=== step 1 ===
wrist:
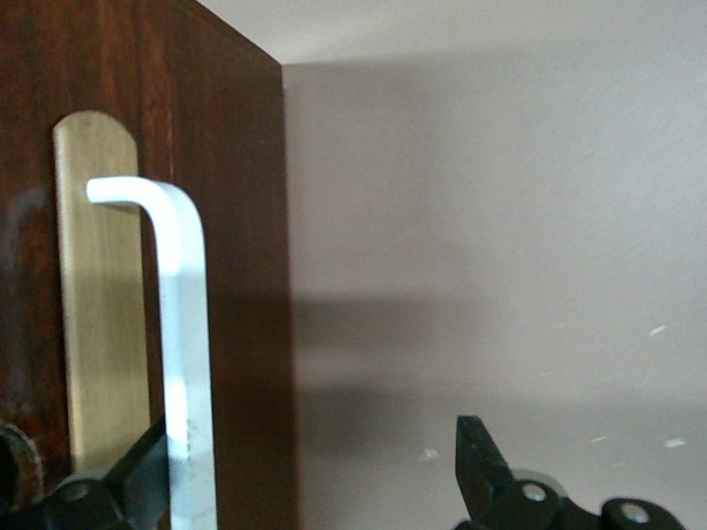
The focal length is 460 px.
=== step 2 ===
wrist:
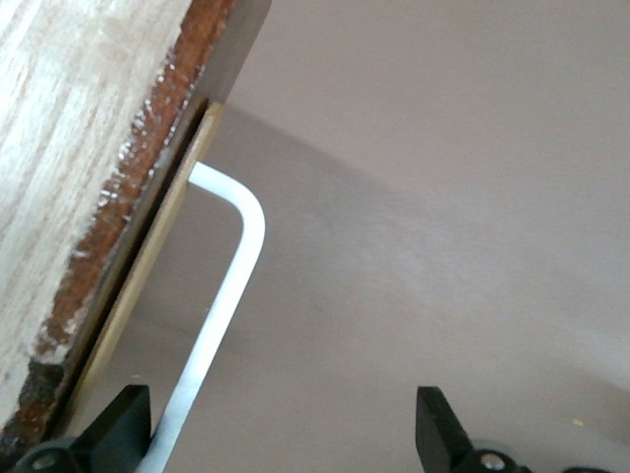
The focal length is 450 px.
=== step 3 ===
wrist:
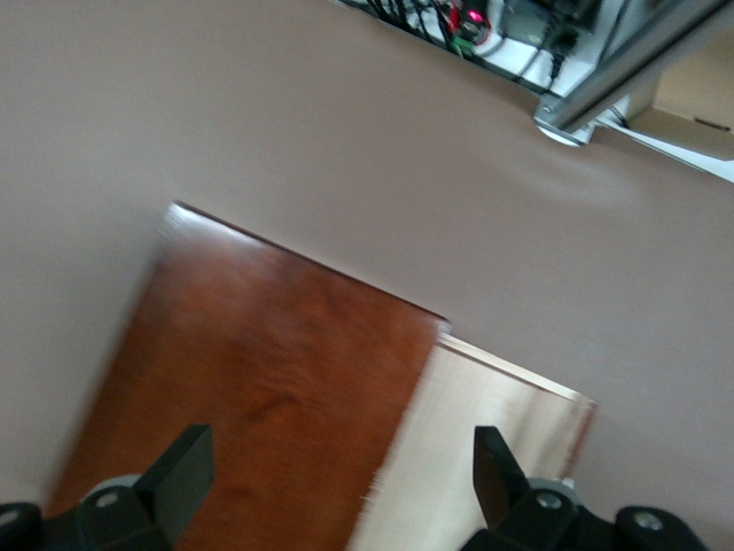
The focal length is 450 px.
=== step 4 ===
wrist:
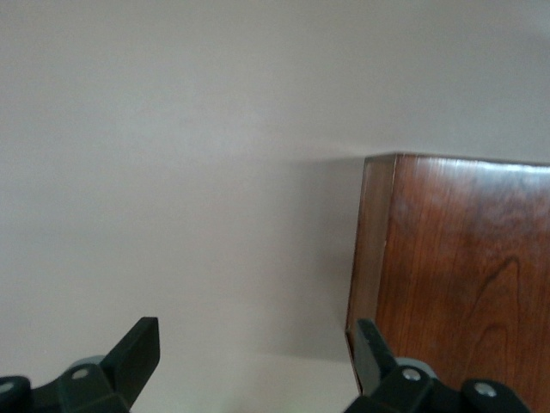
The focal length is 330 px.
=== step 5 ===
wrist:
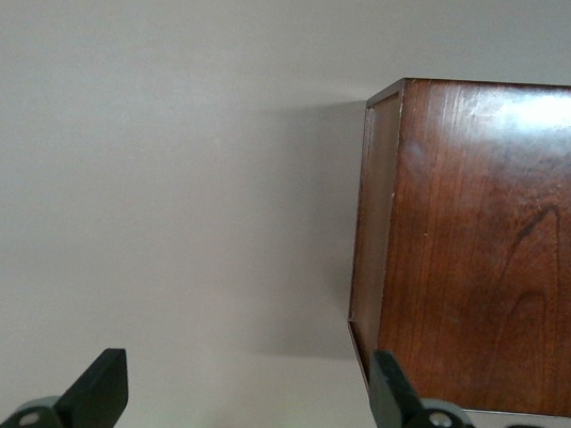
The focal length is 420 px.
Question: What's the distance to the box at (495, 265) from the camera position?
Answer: 42.2 centimetres

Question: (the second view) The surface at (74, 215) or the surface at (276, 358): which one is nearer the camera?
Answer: the surface at (74, 215)

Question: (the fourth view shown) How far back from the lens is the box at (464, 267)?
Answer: 41.1 centimetres

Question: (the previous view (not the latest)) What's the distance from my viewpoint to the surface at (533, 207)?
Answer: 39.5 centimetres

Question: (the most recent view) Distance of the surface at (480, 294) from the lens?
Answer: 42.8 centimetres

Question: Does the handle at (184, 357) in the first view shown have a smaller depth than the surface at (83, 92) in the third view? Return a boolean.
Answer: true

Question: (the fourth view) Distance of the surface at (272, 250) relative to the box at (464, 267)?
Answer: 33.6 centimetres

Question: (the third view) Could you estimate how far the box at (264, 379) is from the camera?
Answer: 37.9 centimetres

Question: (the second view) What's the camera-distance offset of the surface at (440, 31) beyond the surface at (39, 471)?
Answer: 23.8 centimetres

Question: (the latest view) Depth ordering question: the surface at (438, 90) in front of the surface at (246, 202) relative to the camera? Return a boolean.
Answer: true

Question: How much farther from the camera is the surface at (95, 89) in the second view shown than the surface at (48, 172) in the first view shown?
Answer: 3.0 centimetres

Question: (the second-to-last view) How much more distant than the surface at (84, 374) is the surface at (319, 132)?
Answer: 50.5 centimetres

